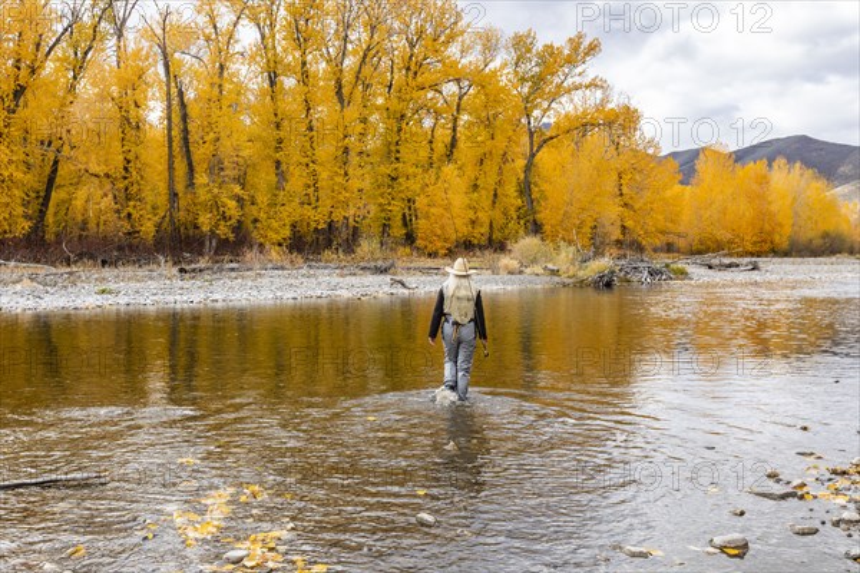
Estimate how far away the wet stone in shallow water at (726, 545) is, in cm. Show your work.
Endpoints: (709, 544), (749, 546)
Actual size: about 29.6 cm
Apparent size = sqrt((749 - 709)^2 + (546 - 544)^2) = 40 px
Focal length: about 760 px
Depth = focal length * actual size / apparent size = 760 * 29.6 / 40 = 562.4 cm
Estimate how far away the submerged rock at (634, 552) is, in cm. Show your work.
Endpoints: (621, 550), (652, 554)
Actual size: about 22.6 cm
Apparent size = sqrt((652 - 621)^2 + (554 - 550)^2) = 31 px
Depth = focal length * actual size / apparent size = 760 * 22.6 / 31 = 554.1 cm
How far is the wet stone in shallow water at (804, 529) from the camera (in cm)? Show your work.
Endpoints: (790, 529), (819, 530)
Actual size: about 22.6 cm
Apparent size = sqrt((819 - 790)^2 + (530 - 529)^2) = 29 px
Depth = focal length * actual size / apparent size = 760 * 22.6 / 29 = 592.3 cm
